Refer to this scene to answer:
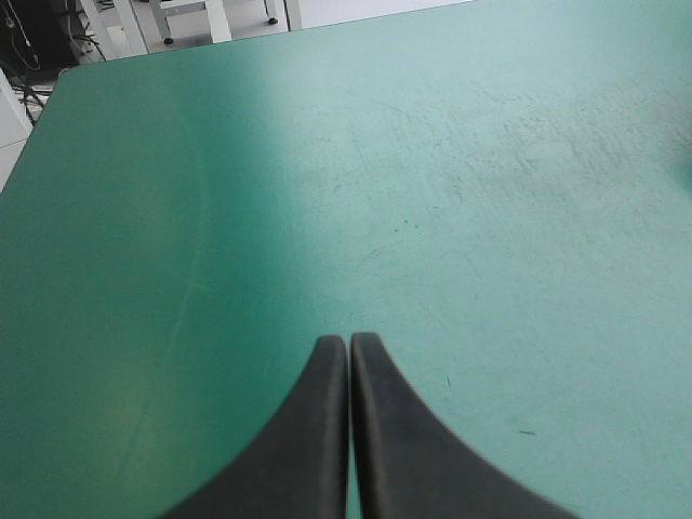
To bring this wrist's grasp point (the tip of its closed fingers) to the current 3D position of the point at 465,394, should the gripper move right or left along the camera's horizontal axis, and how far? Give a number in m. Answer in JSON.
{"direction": "right", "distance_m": 0.066}

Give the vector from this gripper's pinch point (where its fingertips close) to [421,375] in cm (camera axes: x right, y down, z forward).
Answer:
(4.3, 4.9, 18.2)

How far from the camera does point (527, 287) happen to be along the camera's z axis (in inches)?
13.48

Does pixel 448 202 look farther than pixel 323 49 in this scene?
No

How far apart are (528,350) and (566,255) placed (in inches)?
3.34

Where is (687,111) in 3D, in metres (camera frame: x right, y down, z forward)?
(0.308, -0.108, 0.481)

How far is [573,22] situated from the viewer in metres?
0.628

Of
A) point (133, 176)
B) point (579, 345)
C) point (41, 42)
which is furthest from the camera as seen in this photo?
point (41, 42)

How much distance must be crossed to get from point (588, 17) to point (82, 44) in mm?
1923

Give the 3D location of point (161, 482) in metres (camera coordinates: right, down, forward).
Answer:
(-0.090, 0.125, 0.270)

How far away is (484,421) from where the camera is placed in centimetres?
28.0

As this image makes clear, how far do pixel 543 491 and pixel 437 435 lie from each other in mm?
215

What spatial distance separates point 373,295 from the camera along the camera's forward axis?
34.7 cm

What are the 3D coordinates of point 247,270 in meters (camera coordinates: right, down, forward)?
(-0.066, 0.027, 0.372)

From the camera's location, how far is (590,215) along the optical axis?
385 millimetres

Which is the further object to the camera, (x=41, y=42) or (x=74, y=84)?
(x=41, y=42)

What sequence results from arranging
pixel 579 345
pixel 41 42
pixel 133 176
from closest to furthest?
pixel 579 345, pixel 133 176, pixel 41 42

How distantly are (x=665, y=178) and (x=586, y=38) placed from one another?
0.833ft

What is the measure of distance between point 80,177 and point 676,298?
0.458 metres

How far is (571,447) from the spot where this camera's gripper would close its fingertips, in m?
0.200

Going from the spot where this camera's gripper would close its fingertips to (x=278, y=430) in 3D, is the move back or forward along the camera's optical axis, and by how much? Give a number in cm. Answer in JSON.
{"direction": "back", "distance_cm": 4.1}

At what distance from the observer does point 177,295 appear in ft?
1.182

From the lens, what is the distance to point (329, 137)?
0.485m

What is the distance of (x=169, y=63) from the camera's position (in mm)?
616

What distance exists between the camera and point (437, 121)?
0.493 m

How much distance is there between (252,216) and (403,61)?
0.279 meters

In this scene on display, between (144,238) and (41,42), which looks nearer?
(144,238)
